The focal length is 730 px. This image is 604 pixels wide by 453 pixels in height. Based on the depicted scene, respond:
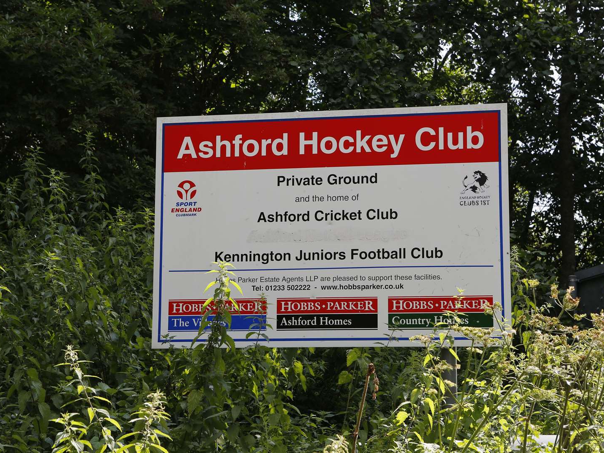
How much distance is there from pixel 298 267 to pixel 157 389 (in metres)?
1.02

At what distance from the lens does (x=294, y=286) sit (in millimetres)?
4130

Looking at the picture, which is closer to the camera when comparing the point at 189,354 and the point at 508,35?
the point at 189,354

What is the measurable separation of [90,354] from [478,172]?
248 centimetres

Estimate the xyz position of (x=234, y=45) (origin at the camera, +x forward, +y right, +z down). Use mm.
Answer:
(10387, -956, -2562)

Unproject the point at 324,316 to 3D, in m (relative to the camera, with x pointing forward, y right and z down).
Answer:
(4.08, 0.12, 0.50)

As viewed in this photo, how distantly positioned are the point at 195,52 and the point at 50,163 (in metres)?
2.84

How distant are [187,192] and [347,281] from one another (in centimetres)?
109

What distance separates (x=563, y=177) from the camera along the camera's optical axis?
13669 mm

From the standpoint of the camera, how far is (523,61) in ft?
34.8

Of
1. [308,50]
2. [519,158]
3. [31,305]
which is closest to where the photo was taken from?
[31,305]

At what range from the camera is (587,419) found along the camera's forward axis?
322cm

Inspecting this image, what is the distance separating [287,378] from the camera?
427 centimetres

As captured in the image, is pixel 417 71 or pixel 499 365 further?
pixel 417 71

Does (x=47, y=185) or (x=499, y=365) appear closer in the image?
(x=499, y=365)

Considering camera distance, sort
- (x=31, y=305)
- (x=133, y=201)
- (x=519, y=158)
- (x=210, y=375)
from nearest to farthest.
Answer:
1. (x=210, y=375)
2. (x=31, y=305)
3. (x=133, y=201)
4. (x=519, y=158)

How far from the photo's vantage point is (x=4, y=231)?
7.71 m

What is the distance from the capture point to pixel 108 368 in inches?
181

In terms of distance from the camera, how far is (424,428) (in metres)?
3.54

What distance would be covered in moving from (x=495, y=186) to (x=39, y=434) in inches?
109

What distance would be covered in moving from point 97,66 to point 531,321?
289 inches

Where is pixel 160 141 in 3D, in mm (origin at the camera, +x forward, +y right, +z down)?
(4460, -860, -514)

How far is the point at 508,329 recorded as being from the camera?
328cm
